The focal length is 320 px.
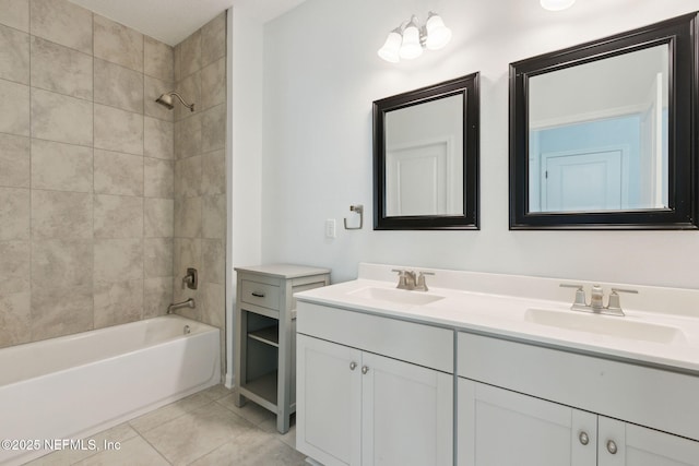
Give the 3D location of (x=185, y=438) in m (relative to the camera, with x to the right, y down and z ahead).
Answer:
(-0.86, 1.08, 1.70)

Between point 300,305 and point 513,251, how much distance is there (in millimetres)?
973

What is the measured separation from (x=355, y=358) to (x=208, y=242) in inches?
65.3

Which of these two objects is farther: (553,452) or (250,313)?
(250,313)

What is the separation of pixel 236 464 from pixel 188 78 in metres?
2.71

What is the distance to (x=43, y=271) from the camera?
7.01 feet

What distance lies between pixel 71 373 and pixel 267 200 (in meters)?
1.47

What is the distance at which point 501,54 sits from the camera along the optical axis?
4.70 feet

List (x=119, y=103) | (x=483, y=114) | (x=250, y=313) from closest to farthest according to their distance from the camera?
(x=483, y=114) → (x=250, y=313) → (x=119, y=103)

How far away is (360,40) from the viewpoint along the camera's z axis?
1.90m

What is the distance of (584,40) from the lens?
4.11 ft

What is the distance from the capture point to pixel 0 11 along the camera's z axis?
6.43 ft

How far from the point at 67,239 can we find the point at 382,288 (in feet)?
7.27

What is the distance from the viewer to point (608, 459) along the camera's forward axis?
81 centimetres

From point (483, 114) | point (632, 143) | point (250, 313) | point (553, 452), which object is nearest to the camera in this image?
point (553, 452)

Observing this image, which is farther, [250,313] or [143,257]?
[143,257]

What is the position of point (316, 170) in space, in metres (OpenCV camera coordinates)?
(-0.22, -0.41, 2.12)

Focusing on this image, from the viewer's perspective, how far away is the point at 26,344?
2.05 m

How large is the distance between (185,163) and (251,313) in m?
1.45

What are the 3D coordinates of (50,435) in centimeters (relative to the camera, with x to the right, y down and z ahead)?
(-147, 100, 159)

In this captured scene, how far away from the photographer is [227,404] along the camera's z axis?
2037mm

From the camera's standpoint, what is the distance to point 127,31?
2502mm

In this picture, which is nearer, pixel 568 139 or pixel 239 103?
pixel 568 139
